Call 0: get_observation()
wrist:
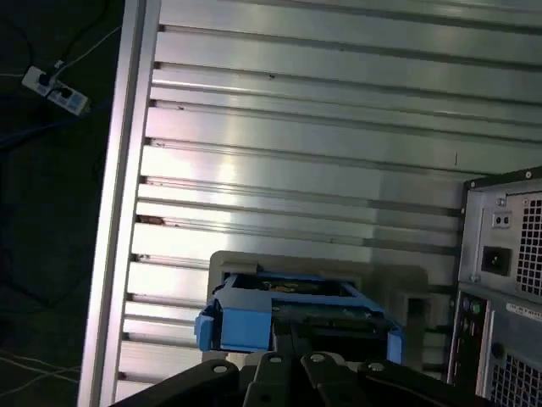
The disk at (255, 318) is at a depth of 18.2 cm.
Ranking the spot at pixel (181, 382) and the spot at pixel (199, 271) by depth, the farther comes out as the spot at pixel (199, 271).
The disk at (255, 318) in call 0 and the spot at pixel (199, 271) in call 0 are 17.2 cm apart.
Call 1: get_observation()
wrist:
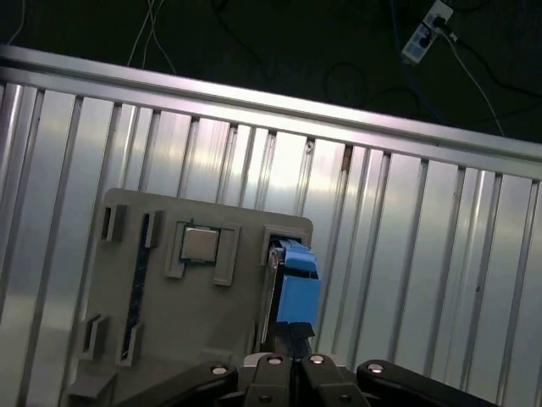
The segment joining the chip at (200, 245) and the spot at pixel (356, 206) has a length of 16.2 cm.
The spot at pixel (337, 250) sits 34.3 cm from the camera.
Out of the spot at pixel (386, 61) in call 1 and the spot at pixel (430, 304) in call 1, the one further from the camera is the spot at pixel (386, 61) in call 1.
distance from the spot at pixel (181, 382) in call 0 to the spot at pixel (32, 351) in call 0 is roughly 139.1 cm
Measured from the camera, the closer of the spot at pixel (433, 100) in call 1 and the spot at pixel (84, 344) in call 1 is the spot at pixel (84, 344) in call 1.
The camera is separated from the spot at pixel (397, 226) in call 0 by 34.4 cm.
